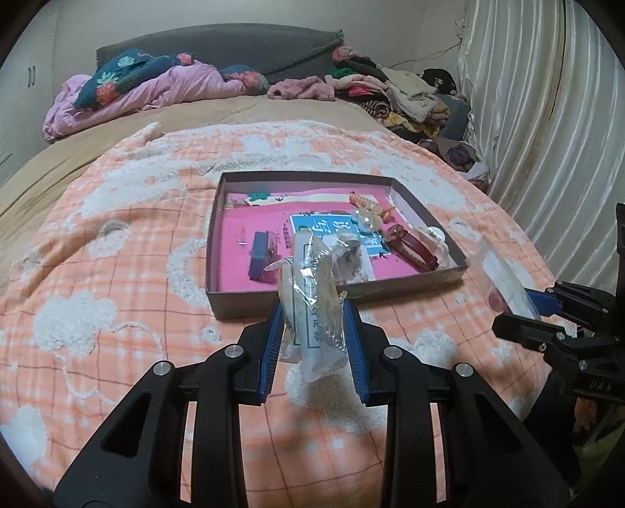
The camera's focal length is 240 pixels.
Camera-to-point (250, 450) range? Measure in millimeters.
~128 mm
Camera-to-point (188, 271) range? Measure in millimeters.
~238 mm
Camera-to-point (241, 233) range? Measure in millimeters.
~293 mm
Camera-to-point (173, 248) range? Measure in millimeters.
~256 mm
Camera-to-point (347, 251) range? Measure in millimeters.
~238 mm
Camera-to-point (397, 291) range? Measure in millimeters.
~243 mm
